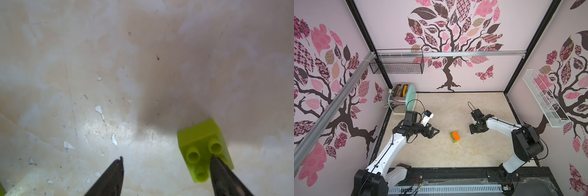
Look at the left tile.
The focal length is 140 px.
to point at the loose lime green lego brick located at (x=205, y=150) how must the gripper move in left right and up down Right: 2.7 centimeters, then up: 0.5 centimeters.
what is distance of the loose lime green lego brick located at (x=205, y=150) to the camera 10.1 centimeters.
